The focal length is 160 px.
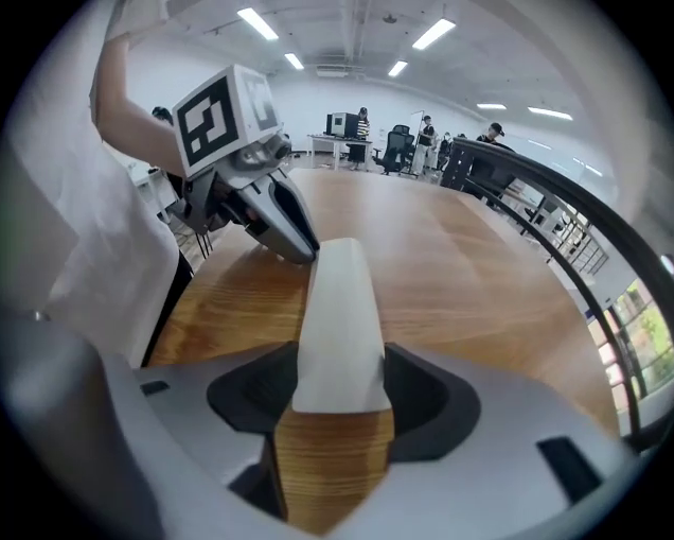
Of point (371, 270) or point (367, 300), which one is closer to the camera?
point (367, 300)

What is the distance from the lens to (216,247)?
21.2 cm

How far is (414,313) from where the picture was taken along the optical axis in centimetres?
15.7

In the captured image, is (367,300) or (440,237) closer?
(367,300)

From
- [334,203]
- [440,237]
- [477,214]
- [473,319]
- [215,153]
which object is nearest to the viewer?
[215,153]

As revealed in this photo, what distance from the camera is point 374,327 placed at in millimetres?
113

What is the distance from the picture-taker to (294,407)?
0.090 metres

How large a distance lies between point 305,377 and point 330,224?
0.747 feet

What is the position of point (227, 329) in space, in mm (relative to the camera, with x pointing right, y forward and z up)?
(-105, 131, -57)

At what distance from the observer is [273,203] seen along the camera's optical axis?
0.143m

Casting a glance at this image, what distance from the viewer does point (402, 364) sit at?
7.3 cm

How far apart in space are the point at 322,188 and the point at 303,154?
546.0cm

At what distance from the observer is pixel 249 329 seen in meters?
0.134

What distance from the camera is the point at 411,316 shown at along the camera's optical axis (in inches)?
6.09

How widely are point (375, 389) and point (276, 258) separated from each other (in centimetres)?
18.0

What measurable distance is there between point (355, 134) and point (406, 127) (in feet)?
3.147

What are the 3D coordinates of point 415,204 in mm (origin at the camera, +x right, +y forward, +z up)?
(205, 369, 170)

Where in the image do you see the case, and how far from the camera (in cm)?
[338, 317], 11.6 cm
